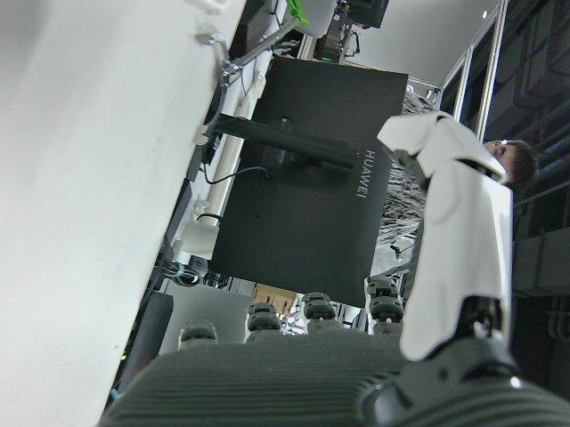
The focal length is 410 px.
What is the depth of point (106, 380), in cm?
55.0
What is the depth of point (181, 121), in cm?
55.2
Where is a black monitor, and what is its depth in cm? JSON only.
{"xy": [299, 229], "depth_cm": 82.4}
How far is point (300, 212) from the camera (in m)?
0.83
